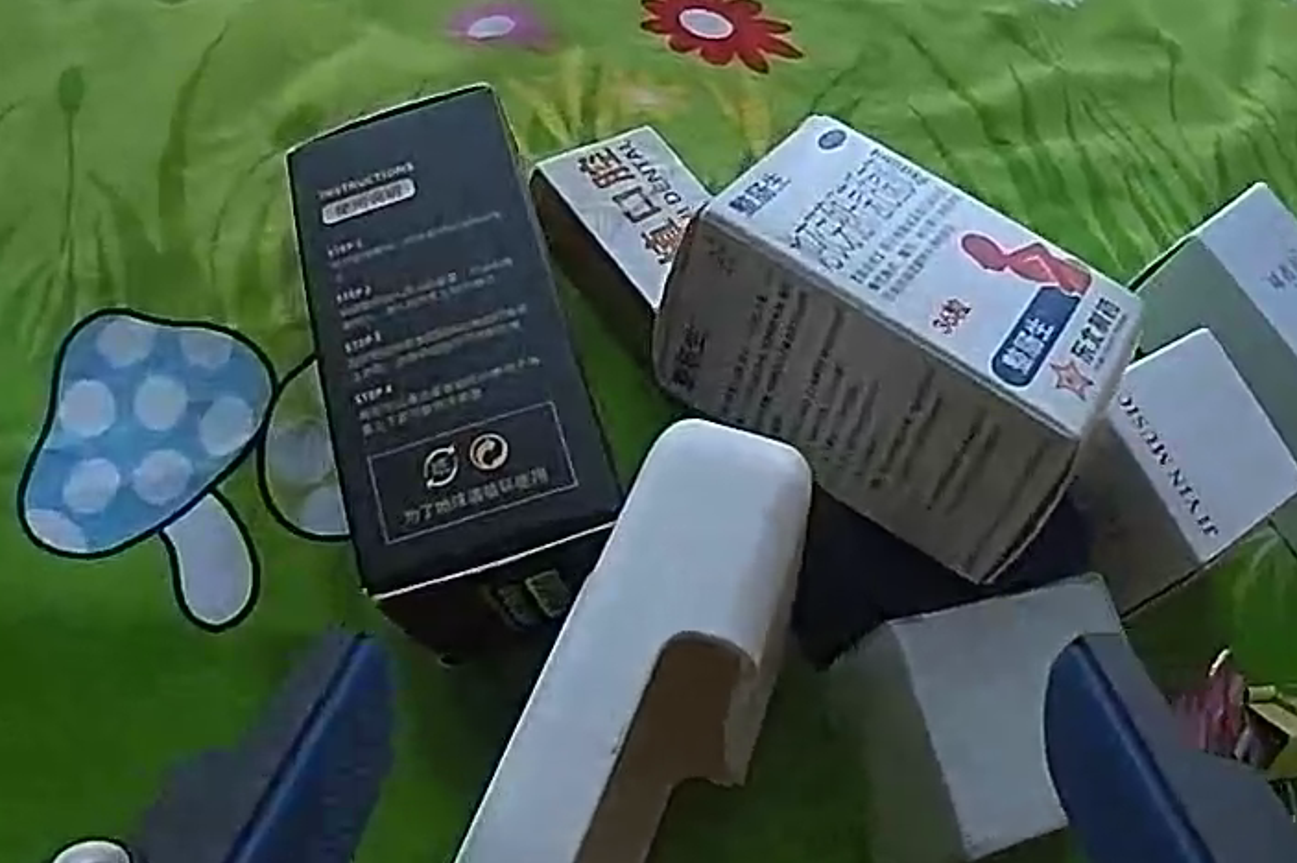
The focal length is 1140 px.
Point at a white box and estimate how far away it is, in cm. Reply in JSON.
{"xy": [853, 310], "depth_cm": 16.6}
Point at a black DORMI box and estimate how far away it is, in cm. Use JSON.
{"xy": [475, 469], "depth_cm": 15.5}
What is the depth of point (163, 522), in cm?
17.7
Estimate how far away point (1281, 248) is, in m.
0.251
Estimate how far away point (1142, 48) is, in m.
0.344
